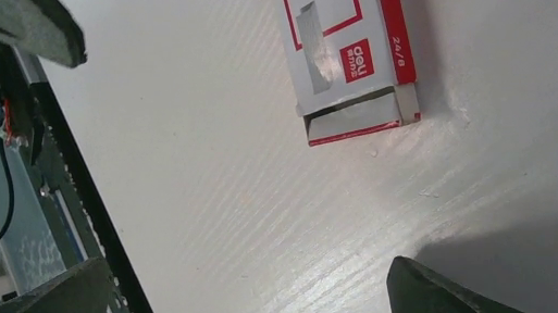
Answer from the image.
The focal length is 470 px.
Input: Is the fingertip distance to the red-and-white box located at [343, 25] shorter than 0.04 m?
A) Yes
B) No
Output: B
